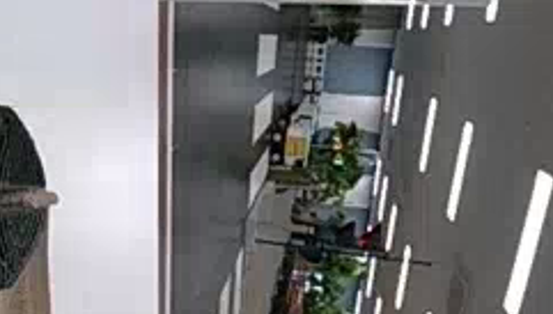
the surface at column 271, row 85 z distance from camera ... 320.7 in
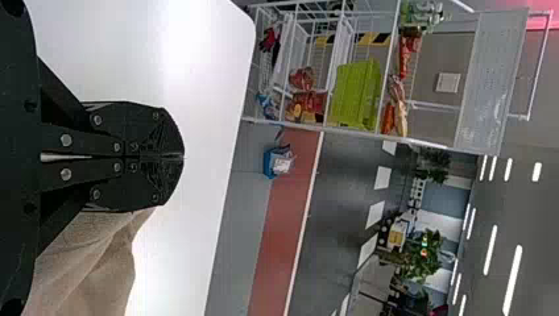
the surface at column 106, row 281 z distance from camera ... 15.4 in
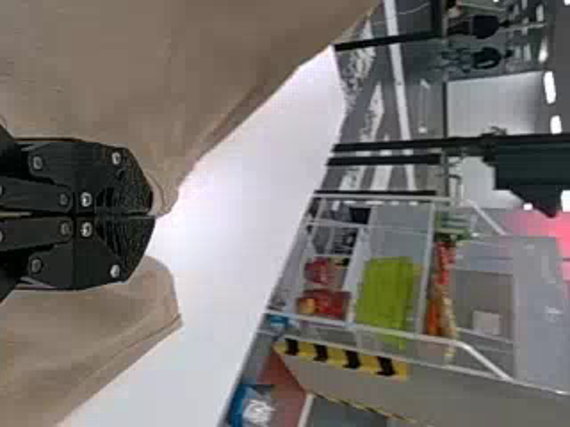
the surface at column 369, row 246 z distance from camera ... 91.3 in
